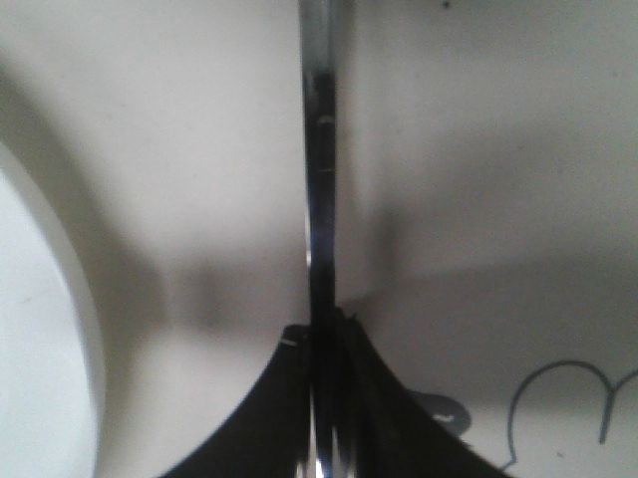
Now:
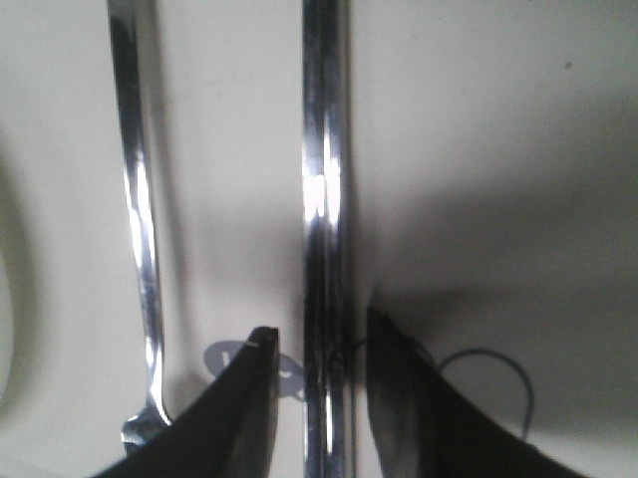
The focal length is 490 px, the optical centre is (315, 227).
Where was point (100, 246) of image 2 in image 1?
[228, 297]
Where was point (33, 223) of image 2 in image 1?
[138, 277]
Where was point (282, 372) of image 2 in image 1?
[442, 416]
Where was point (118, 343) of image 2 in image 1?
hidden
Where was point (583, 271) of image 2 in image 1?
out of view
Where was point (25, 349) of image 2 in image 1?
[106, 430]
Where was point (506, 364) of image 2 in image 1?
out of view
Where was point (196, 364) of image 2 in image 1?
hidden
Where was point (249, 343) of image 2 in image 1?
on the gripper
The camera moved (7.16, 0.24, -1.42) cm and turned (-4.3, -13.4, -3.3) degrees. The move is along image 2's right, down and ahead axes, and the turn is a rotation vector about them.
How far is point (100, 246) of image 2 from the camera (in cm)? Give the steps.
In image 1: (228, 297)
Lens distortion: small
With the camera's turn undone = (228, 297) rotated by (4.3, 13.4, 3.3) degrees = (341, 257)
Parallax in x = 341 - 100 = 241 px
Pixels from centre = 341 - 315 = 26 px
Depth = (focal length * move right - pixels from centre * move ahead) / parallax = (490 * 7.16 - 26 * (-1.42)) / 241 = (3508.4 - (-36.92)) / 241 = 3545.32 / 241 = 14.7 cm
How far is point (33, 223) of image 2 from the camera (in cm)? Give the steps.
In image 1: (138, 277)
Lens distortion: small
With the camera's turn undone = (138, 277) rotated by (4.3, 13.4, 3.3) degrees = (259, 232)
Parallax in x = 259 - 33 = 226 px
Pixels from centre = 259 - 315 = -56 px
Depth = (focal length * move right - pixels from centre * move ahead) / parallax = (490 * 7.16 - (-56) * (-1.42)) / 226 = (3508.4 - 79.52) / 226 = 3428.88 / 226 = 15.2 cm
